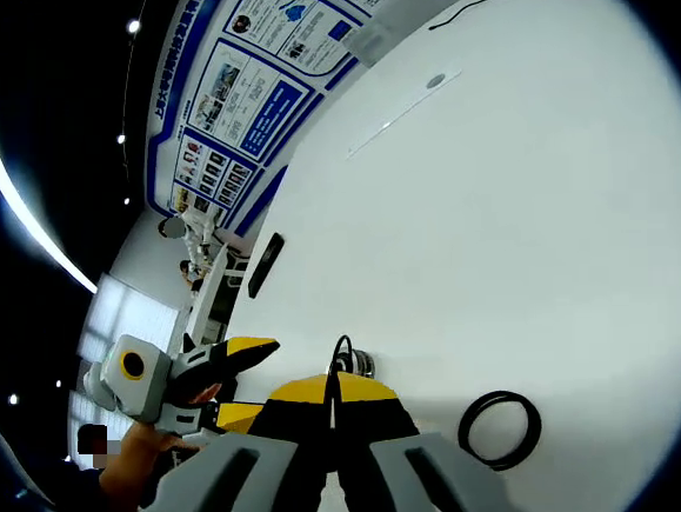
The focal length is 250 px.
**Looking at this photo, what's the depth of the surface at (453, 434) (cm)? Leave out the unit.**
11

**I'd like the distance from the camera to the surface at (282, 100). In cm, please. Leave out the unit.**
189

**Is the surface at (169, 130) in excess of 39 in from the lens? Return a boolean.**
true

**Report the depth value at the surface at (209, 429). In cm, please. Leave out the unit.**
14

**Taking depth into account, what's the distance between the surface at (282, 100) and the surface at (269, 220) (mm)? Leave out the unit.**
1745

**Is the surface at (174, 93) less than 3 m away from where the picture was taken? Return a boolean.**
true

